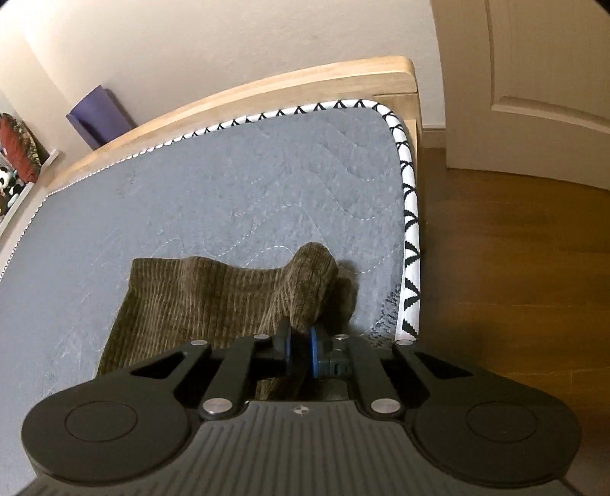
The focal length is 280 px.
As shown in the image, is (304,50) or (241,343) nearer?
(241,343)

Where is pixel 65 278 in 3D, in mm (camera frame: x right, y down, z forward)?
(-459, 44, 408)

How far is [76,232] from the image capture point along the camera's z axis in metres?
0.501

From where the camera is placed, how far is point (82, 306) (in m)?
0.333

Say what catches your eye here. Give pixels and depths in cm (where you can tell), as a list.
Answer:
- mattress (228, 183): 35.3 cm
- door (534, 76)
- pants (214, 298): 19.7 cm

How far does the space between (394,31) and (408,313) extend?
0.751m

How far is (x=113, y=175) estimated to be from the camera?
0.587m

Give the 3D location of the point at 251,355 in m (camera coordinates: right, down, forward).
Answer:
(-0.016, 0.031, 0.084)

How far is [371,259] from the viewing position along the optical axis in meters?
0.218

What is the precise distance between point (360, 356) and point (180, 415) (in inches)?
2.16

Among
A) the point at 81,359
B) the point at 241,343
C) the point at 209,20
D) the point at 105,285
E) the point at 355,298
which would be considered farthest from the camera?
the point at 209,20

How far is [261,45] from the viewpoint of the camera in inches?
25.77

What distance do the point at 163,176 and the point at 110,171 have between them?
330 millimetres

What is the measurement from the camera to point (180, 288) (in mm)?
208

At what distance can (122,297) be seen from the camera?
0.306 m

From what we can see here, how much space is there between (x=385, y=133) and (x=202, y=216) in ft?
0.792

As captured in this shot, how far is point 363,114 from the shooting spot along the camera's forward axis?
340 millimetres

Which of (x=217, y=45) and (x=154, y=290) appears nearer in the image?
(x=154, y=290)
